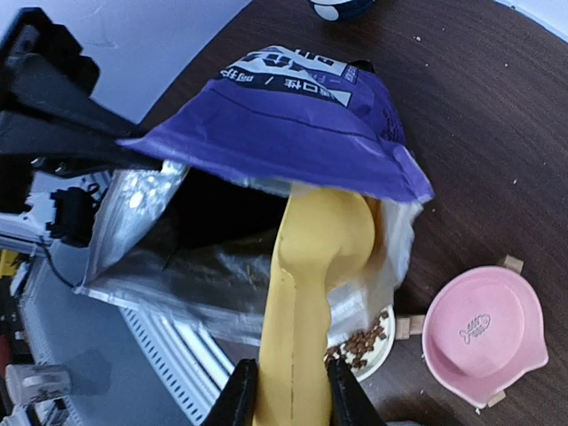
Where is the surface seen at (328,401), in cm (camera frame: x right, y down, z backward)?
(1.1, 5.3, -7.2)

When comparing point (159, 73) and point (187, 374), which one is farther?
point (159, 73)

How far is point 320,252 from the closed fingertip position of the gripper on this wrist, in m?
0.048

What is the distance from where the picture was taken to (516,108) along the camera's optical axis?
303mm

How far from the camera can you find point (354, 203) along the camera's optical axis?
13.6 centimetres

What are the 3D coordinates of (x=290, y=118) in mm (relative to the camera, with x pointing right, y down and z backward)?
(1, -41, -130)

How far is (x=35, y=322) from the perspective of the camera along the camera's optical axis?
57.3 centimetres

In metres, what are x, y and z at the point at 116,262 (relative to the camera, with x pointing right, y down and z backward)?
(-0.105, 0.031, -0.162)

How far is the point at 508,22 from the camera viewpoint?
1.067 ft

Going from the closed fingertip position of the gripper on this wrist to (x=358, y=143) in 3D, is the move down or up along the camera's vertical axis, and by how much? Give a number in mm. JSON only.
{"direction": "up", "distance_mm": 84}

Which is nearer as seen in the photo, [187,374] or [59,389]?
[187,374]

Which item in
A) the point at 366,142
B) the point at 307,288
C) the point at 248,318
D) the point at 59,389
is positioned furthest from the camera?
the point at 59,389

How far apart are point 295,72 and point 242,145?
0.232 feet

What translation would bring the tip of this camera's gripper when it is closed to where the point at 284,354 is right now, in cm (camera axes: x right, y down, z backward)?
(-0.3, -1.2, 1.0)

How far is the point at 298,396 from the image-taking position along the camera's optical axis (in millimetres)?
71

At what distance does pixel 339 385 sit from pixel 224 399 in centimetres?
3.1

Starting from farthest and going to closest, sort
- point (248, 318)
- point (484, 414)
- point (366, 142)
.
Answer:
1. point (484, 414)
2. point (248, 318)
3. point (366, 142)

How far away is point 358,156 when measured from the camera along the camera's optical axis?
12.2cm

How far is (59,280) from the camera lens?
0.553m

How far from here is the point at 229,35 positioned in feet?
1.705

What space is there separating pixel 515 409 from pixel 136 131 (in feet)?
1.416

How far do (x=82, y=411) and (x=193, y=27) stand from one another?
87.4cm

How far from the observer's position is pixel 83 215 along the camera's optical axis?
388mm

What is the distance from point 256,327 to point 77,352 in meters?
0.594

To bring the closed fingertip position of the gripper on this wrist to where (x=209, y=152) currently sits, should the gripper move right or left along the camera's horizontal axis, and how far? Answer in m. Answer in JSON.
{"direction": "left", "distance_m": 0.030}

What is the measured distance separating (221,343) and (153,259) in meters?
0.247
